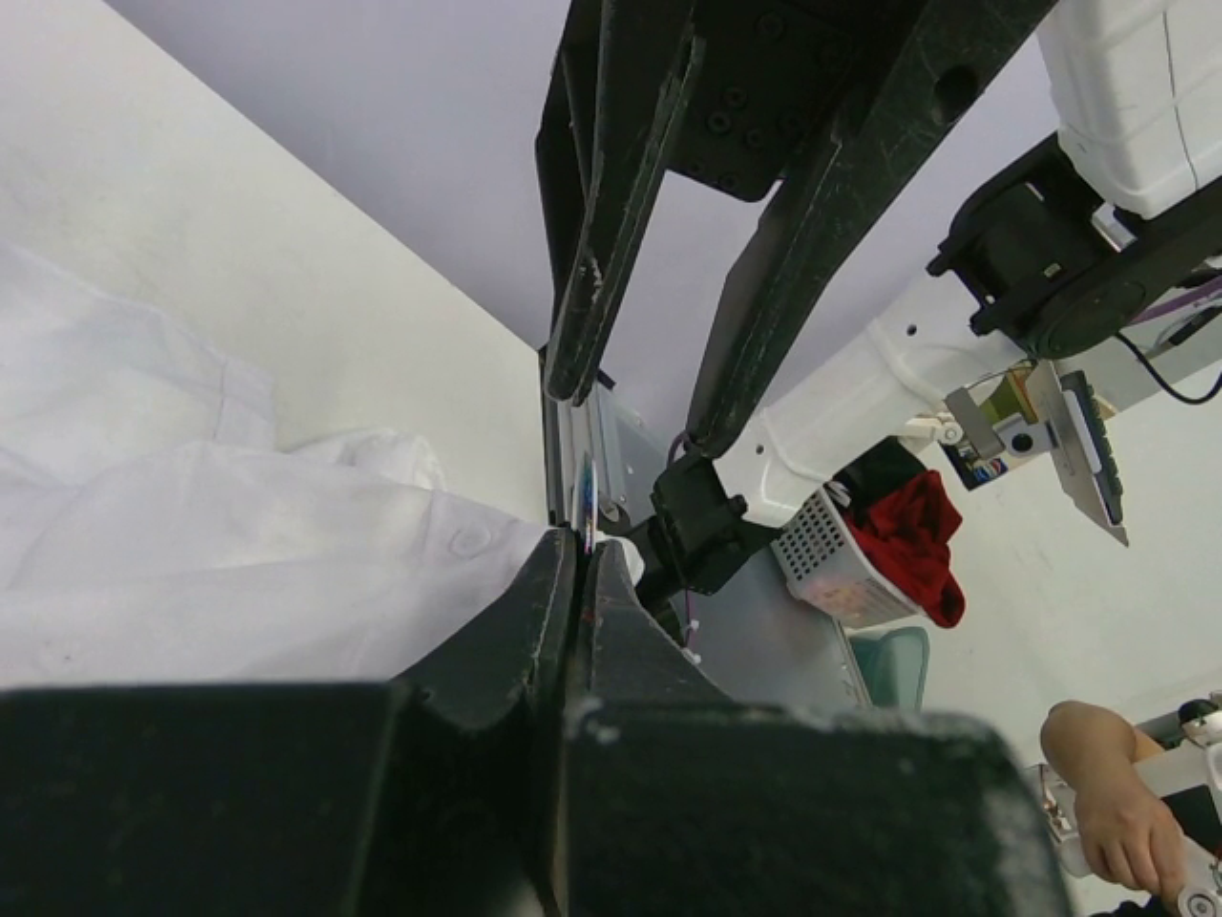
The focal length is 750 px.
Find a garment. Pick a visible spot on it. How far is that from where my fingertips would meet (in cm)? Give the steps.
Where the fingertips would meet: at (581, 553), depth ~ 14.9 cm
Garment: at (905, 530), depth ~ 95.5 cm
Forward = object depth - fingertip depth = 95.5 - 14.9 = 80.6 cm
Right of the fingertips ~ 38.6 cm
Down from the fingertips ~ 6.3 cm
Distance = sqrt(forward**2 + right**2 + down**2) = sqrt(80.6**2 + 38.6**2 + 6.3**2) = 89.6 cm
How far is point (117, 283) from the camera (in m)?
0.375
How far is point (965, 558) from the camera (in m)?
2.078
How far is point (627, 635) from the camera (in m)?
0.093
